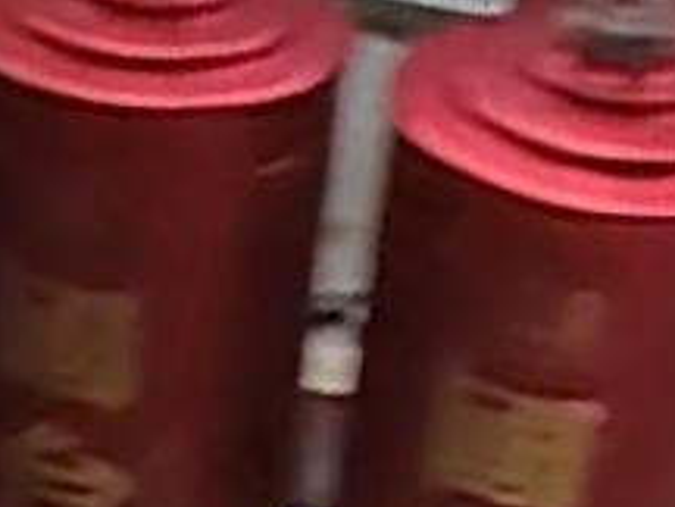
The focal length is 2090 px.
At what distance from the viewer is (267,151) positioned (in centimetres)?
45.3

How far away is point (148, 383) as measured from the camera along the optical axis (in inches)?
17.69

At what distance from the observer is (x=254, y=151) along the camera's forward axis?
1.478ft

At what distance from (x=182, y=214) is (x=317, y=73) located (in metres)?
0.04

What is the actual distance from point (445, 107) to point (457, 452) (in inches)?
2.88

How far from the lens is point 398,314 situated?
0.45 meters

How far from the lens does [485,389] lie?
0.43m

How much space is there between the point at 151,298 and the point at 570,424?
0.301 feet

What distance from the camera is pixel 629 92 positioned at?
1.393 ft

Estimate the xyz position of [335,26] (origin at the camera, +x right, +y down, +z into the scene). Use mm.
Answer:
(0, -48, 448)

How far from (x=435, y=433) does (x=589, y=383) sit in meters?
0.04

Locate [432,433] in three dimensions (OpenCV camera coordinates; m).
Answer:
(0.020, 0.038, 0.448)

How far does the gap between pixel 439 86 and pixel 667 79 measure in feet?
0.15

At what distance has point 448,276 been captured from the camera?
1.408ft

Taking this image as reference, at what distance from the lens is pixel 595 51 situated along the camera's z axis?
42.5cm

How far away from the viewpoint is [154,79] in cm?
43.6

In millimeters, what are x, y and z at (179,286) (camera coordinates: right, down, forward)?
(-34, 7, 451)

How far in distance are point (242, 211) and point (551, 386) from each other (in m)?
0.08
